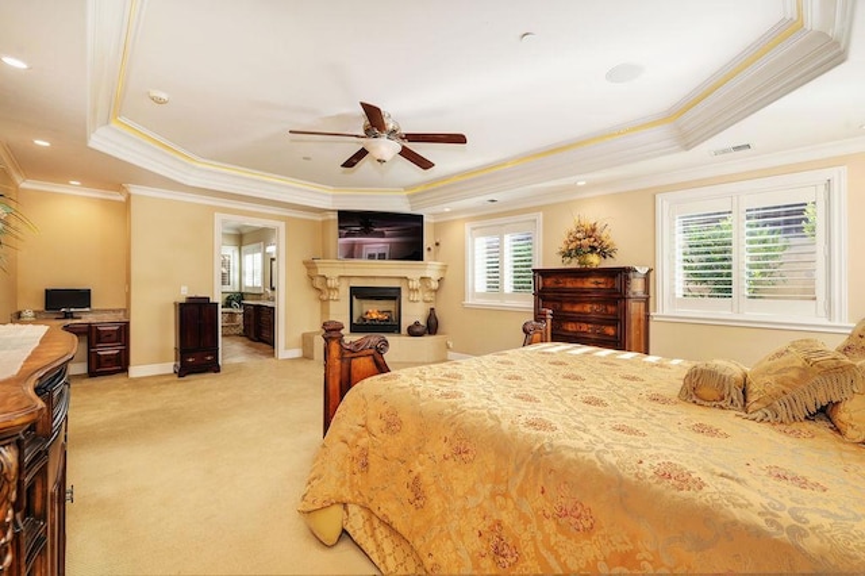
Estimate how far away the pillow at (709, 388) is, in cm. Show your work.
Edge pixels: (680, 385), (746, 385)
Actual size ≈ 26.3 cm
Size in pixels = 746 − 680 = 66 px
Focal length ≈ 390 px
Depth = focal length × actual size / size in pixels = 390 × 26.3 / 66 = 155.4 cm
